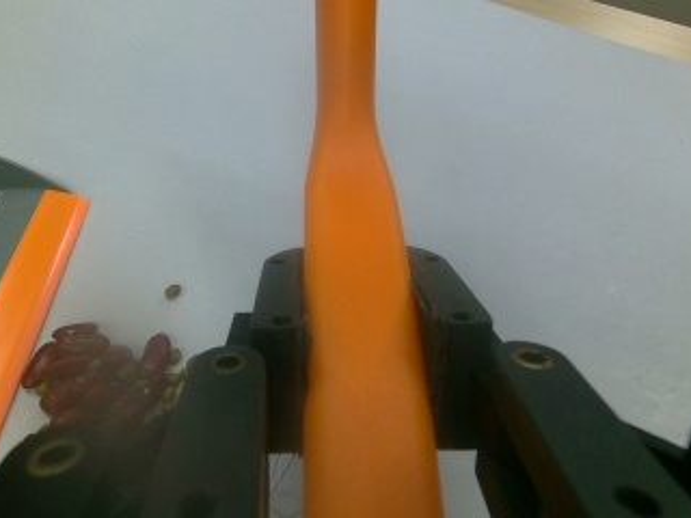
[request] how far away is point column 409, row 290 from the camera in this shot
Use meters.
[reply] ~0.093 m
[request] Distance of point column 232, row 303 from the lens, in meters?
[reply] ~0.166 m
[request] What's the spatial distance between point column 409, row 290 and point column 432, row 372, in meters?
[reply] ~0.018 m
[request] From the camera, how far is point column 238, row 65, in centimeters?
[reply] ~25.4 cm
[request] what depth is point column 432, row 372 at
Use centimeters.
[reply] ~8.1 cm
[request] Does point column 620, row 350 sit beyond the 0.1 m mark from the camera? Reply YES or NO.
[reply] YES
